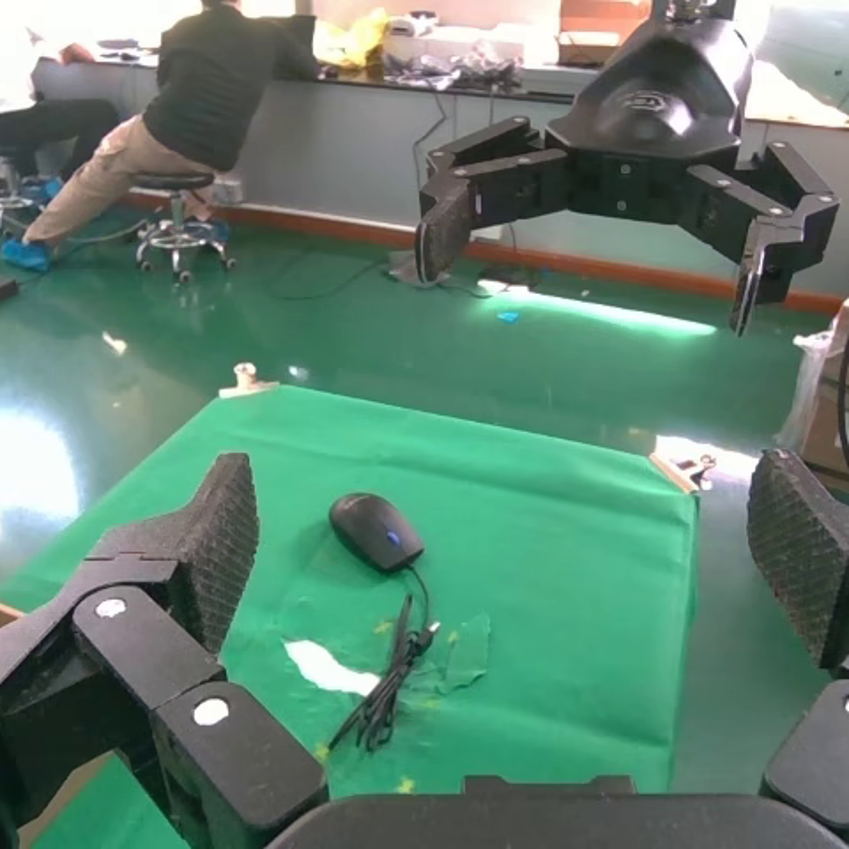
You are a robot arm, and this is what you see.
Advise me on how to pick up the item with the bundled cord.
Grip the mouse gently by the sides of its body and lift it slowly so the attached cable doesn't snag or get pulled.
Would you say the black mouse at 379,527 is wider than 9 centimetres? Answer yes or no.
No.
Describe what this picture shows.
A black wired computer mouse lies on a green covering between the jaws of a black gripper, with another black gripper above and people seated by a counter in the background of a green-floored room.
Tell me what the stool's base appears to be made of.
The stool's base appears to be made of shiny, chrome-like metal.
